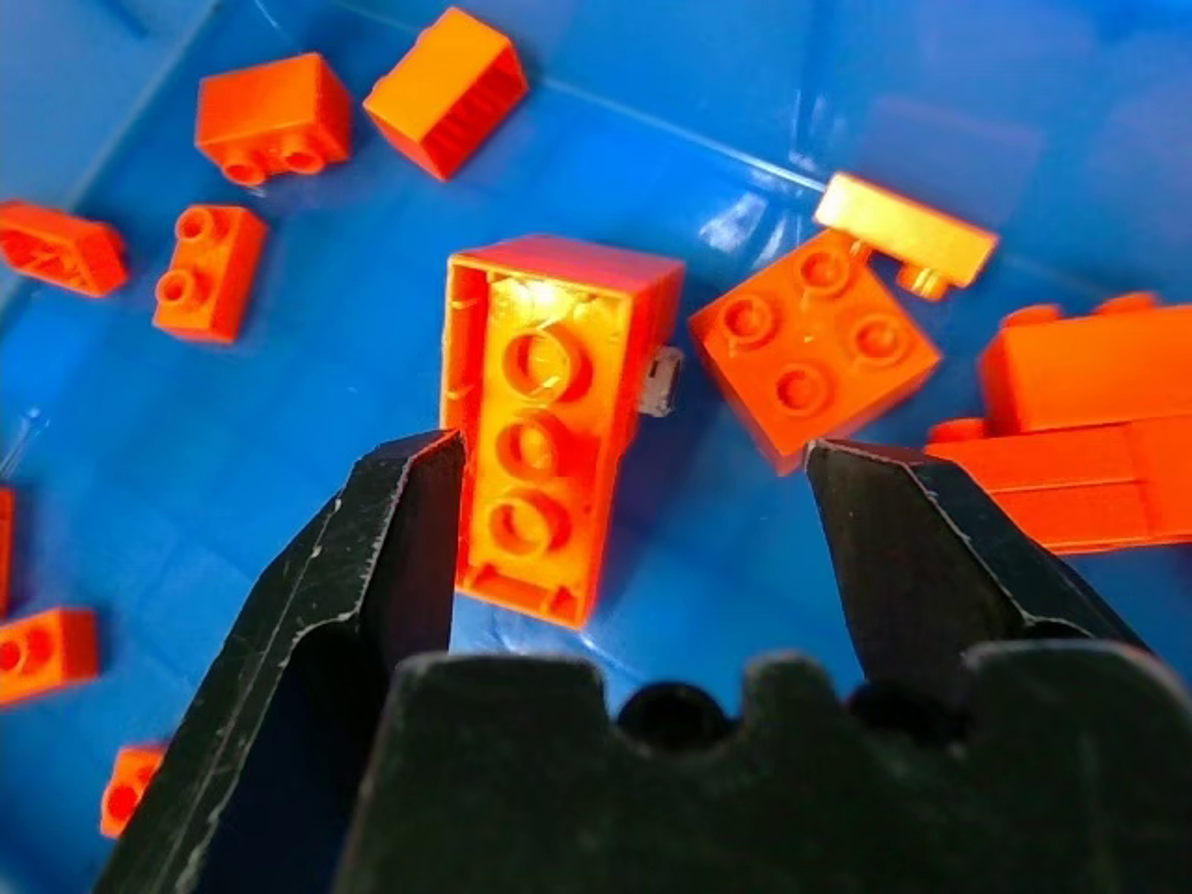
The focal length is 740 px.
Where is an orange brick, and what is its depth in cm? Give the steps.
Location: (809, 345)
Opposite edges: (731, 400), (891, 297)
Size in pixels = √((891 - 731)² + (400 - 297)²) = 190 px
Real size ≈ 3.4 cm
Distance = focal length · real size / size in pixels = 740 · 3.4 / 190 = 13.2 cm
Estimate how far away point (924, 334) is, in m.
0.140
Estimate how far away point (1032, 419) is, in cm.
11.7
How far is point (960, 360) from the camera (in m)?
0.137
